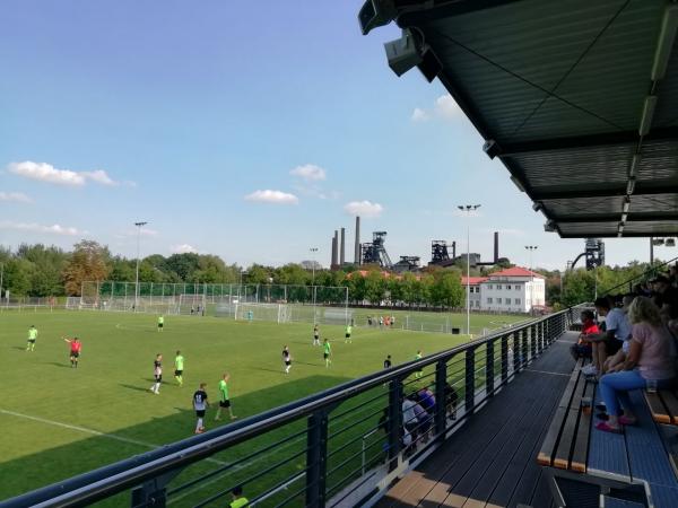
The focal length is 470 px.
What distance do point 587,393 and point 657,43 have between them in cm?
414

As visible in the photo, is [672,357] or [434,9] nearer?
[434,9]

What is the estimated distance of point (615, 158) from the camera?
816cm

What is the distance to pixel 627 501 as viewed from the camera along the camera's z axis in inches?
135

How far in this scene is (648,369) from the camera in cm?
458

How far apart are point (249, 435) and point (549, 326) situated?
49.2 ft

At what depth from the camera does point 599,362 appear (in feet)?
21.9

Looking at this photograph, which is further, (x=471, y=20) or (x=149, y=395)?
(x=149, y=395)

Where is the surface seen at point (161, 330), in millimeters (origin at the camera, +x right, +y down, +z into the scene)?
(-14646, 6277, 38406)

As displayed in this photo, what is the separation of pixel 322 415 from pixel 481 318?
64.6 meters

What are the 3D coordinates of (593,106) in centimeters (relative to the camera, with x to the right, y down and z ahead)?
(338, -195, 618)

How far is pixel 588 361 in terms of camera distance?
29.9 ft

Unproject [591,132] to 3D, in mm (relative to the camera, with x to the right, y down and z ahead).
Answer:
(3849, -1851, 7113)

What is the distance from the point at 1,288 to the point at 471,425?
9079 cm

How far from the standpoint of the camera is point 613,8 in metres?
4.06

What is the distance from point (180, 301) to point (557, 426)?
201 feet

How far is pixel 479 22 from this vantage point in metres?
4.34

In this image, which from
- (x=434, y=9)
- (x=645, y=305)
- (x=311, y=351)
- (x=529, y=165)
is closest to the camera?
(x=434, y=9)

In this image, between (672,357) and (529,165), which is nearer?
(672,357)

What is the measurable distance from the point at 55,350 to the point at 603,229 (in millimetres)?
27773

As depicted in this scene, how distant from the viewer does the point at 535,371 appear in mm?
9992

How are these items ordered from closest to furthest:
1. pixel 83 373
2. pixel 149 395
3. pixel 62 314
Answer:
pixel 149 395 → pixel 83 373 → pixel 62 314

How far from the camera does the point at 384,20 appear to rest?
3752 millimetres
